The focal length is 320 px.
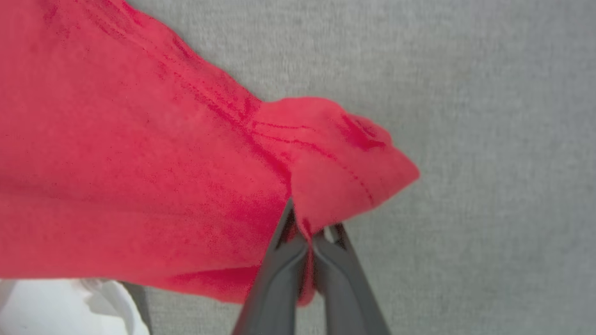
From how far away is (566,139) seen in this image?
0.155 metres

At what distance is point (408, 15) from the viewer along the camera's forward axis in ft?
0.515

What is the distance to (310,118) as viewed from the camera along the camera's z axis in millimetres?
149

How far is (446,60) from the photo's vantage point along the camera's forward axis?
15.6 cm

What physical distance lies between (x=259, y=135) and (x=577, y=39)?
0.561 ft

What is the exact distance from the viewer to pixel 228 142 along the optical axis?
0.157 meters

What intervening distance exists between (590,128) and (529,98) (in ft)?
0.121

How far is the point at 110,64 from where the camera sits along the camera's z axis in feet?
0.525

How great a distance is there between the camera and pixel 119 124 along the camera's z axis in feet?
0.523

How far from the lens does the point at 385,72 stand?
157 mm

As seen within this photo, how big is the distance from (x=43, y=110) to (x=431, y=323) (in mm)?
229

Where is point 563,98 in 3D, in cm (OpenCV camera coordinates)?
(13.6, -3.6, 15.5)

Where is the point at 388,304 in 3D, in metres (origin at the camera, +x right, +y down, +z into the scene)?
(0.047, 0.071, 0.158)

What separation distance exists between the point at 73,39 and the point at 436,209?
203mm

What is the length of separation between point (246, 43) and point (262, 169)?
62 mm

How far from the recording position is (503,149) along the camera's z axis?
15.5 cm

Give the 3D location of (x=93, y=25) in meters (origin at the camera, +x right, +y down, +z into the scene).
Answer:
(-0.103, -0.071, 0.160)

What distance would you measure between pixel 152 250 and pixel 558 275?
20.9 centimetres
